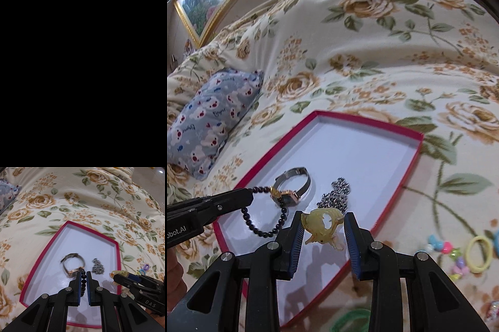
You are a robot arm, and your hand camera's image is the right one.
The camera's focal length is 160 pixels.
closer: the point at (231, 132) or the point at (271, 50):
The point at (271, 50).
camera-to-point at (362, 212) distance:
17.1 centimeters.
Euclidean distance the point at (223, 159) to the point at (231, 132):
18.3 centimeters.
